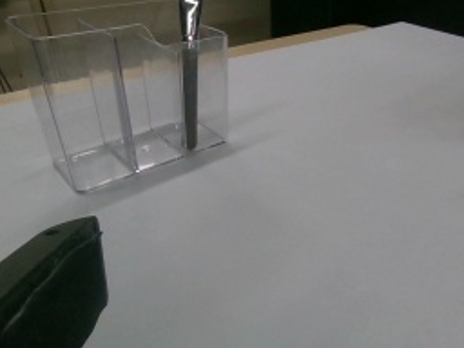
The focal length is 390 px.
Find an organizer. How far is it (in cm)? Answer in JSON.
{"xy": [98, 55], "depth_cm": 22.6}
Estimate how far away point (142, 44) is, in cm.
23.8
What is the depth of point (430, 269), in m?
0.219
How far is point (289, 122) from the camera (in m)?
0.361
